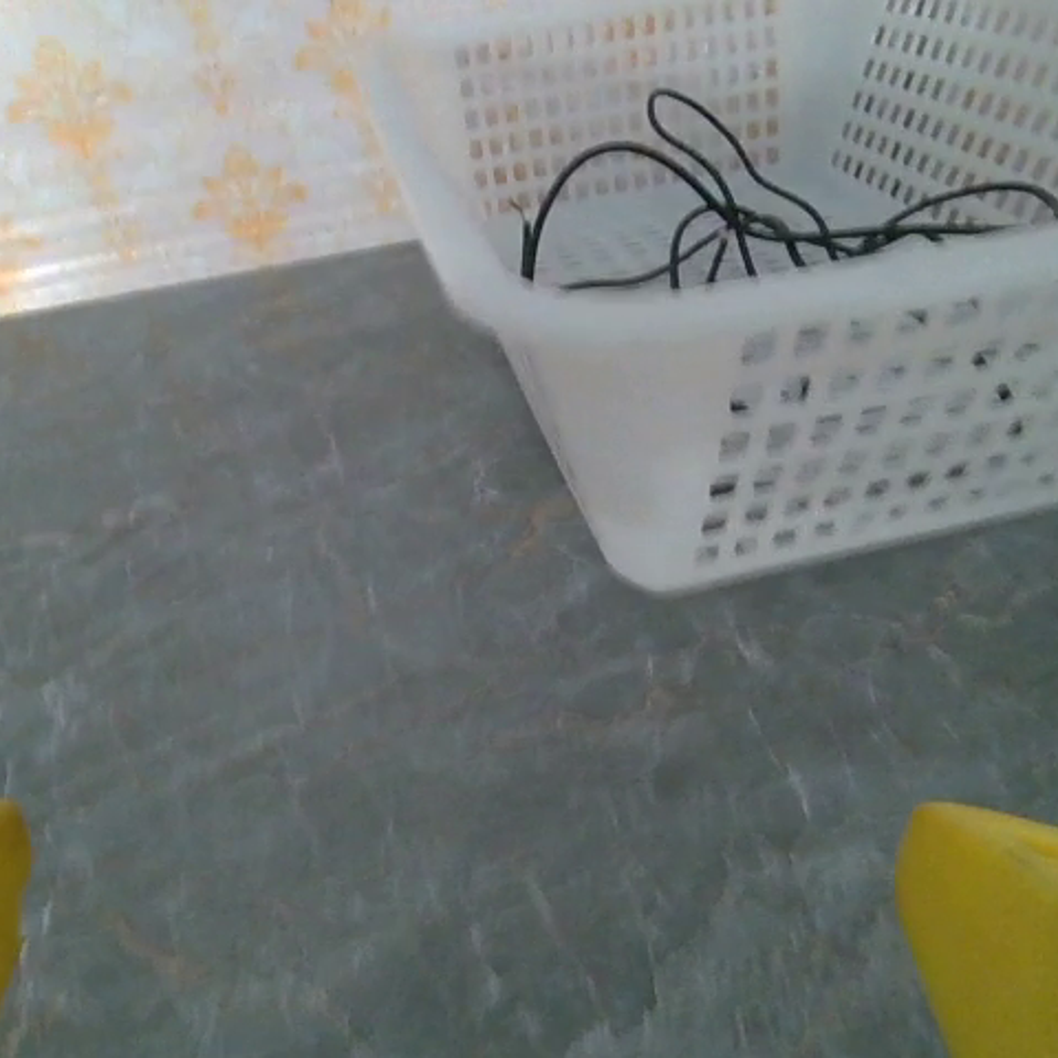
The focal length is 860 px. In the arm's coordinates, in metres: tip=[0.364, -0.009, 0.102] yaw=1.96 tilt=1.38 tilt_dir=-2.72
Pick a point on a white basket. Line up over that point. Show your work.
White basket: pixel (807, 441)
Where the gripper would land: below the picture
Offset right in the picture ≈ 0.071 m
Offset up in the picture ≈ 0.106 m
Picture right, in the arm's axes = (cos(yaw), sin(yaw)) = (cos(1.96), sin(1.96)) = (-0.379, 0.925)
Picture up, in the arm's axes = (-sin(yaw), cos(yaw)) = (-0.925, -0.379)
Move = offset right × picture right + offset up × picture up = 0.071 × (-0.379, 0.925) + 0.106 × (-0.925, -0.379) = (-0.125, 0.026) m
New position = tip + move = (0.364, -0.009) + (-0.125, 0.026) = (0.239, 0.017) m
Length of the move = √((-0.125)² + 0.026²) = 0.128 m
Lined up before moving (within 0.02 m)? 0.128 ≥ 0.02, so no
